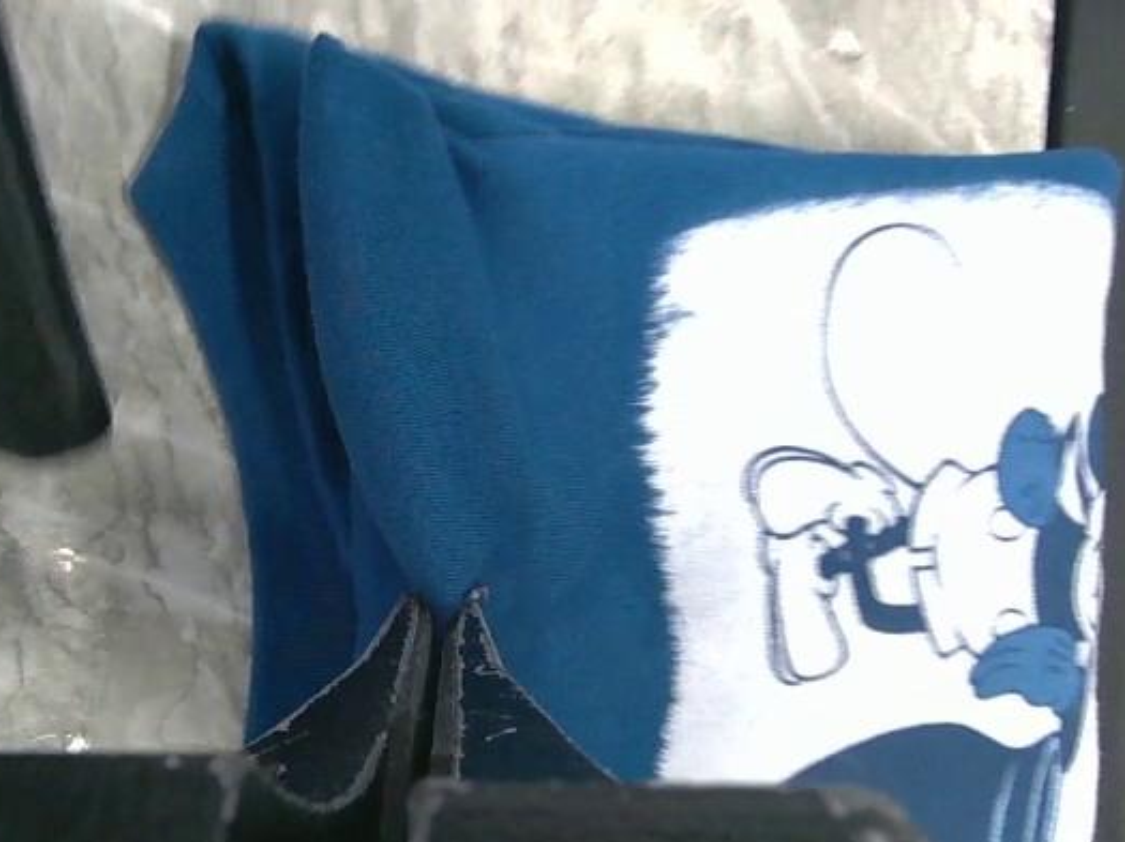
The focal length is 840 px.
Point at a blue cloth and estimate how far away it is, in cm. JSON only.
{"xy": [736, 418], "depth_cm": 17.2}
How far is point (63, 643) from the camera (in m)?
0.164
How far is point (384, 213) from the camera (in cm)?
14.7
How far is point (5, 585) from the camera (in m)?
0.160
